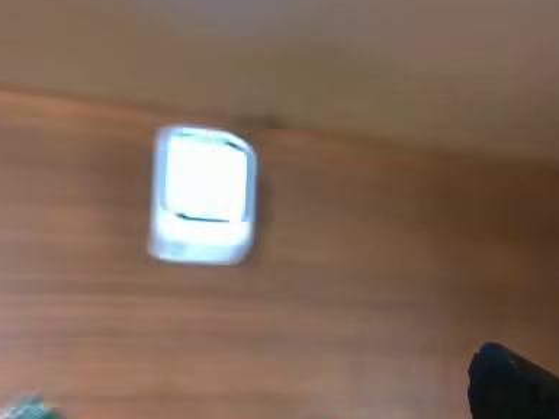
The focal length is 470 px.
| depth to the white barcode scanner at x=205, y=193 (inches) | 18.1 |
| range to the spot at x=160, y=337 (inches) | 18.1 |
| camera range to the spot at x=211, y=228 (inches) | 18.1 |
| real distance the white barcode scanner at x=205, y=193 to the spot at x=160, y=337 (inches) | 5.9 |
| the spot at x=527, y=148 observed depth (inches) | 28.3 |
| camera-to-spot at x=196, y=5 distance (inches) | 16.7 |
